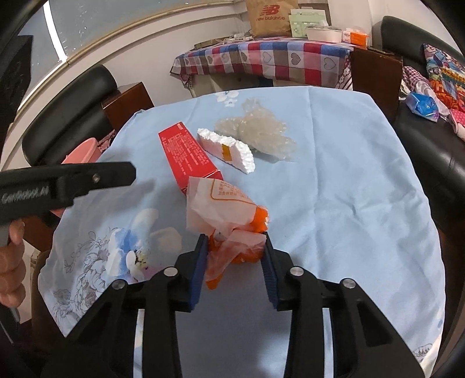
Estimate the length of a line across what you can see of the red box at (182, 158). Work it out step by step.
True size ≈ 4.1 cm
Endpoints: (169, 164), (203, 150)
Size in pixels = √((203 - 169)² + (164 - 150)²) = 37 px
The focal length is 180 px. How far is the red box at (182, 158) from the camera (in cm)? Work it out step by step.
Depth = focal length · true size / size in pixels = 180 · 4.1 / 37 = 19.9 cm
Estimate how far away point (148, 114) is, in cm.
34.2
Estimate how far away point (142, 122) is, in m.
0.33
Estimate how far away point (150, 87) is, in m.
1.14
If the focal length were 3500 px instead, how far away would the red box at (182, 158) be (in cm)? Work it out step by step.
Depth = focal length · true size / size in pixels = 3500 · 4.1 / 37 = 387.8 cm
